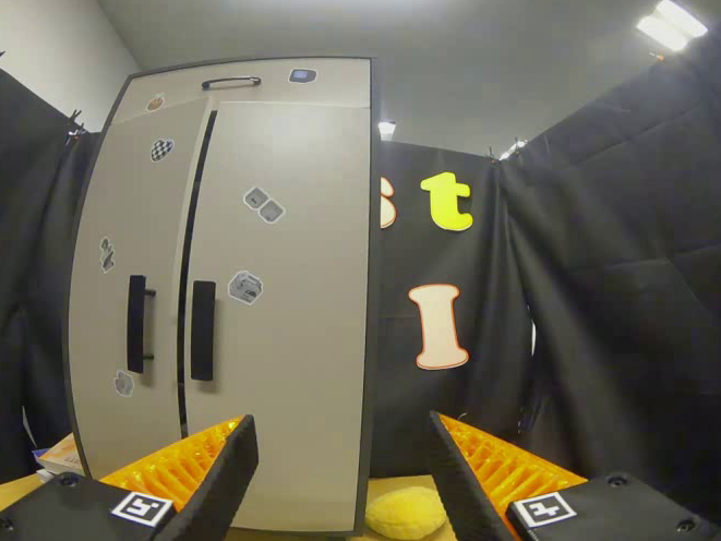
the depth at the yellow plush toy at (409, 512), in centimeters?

Around 53.0cm.

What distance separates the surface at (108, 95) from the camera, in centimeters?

It's about 202.7cm away.

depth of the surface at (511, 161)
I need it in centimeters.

Close to 125.1cm.

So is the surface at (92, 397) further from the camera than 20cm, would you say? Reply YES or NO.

YES.

